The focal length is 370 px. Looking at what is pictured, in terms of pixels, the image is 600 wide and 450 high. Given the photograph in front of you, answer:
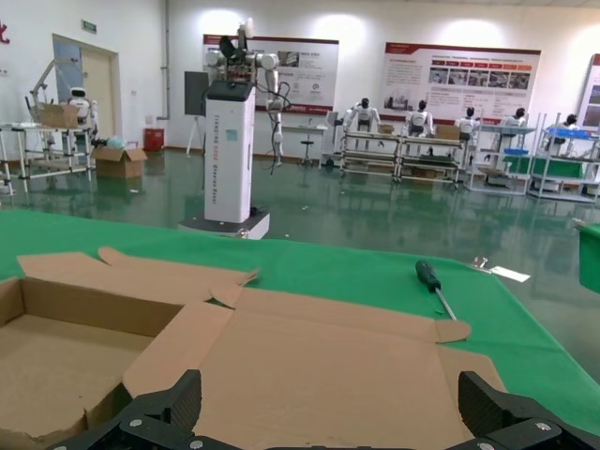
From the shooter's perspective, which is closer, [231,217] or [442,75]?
[231,217]

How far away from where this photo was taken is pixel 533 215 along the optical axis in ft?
15.708

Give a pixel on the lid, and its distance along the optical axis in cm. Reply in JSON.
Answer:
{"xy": [328, 347], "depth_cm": 37.7}

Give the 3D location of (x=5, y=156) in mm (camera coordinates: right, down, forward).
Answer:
(-3403, -815, 4161)

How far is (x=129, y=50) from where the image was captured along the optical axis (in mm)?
6085

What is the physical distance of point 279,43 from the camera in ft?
20.618

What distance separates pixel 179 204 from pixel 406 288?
374.9 centimetres

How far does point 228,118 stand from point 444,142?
4.685 m

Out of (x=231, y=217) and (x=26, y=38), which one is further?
(x=26, y=38)

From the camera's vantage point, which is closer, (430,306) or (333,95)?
(430,306)

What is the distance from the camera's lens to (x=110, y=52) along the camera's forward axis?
5793 millimetres

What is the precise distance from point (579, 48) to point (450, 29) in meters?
2.046

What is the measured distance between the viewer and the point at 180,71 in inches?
260.06

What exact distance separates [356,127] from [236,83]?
409.6cm

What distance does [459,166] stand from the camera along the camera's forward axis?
6118mm

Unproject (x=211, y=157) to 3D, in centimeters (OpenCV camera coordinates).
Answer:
(-61.9, -47.3, 251.0)

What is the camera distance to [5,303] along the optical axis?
45.1cm

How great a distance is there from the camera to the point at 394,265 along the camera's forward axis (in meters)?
0.735
